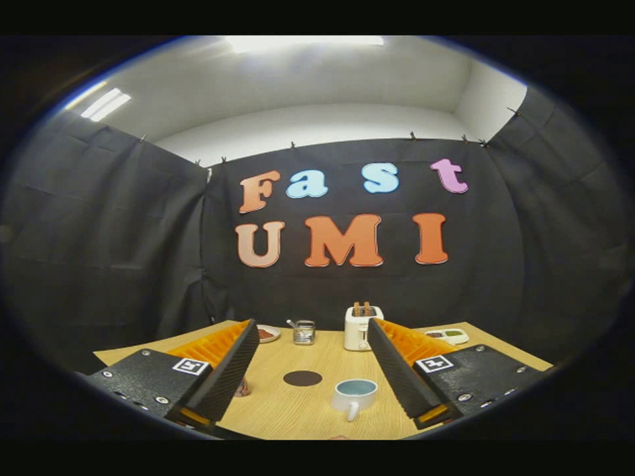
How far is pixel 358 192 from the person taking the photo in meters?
1.008

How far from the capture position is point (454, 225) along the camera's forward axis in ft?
2.873

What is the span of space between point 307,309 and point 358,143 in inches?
39.77

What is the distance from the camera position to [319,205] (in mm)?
1046

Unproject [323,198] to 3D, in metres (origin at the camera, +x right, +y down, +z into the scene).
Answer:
(0.029, -0.222, 1.048)

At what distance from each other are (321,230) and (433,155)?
76.0cm

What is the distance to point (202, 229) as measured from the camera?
1214mm

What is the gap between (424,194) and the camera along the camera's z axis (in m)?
0.931

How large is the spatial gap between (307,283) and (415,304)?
0.521m

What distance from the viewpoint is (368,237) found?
0.962 m

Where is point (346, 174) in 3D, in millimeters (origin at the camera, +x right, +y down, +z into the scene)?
(147, -364, 1040)

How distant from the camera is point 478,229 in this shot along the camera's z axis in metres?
0.846

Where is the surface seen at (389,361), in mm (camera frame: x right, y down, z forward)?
(39, 73, 91)

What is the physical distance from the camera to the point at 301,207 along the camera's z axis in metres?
1.069

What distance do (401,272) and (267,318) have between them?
71.3 centimetres

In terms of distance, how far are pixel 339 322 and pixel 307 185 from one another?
789mm

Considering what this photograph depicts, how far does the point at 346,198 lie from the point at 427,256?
0.489 meters

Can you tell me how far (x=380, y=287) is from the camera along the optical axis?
91.3cm
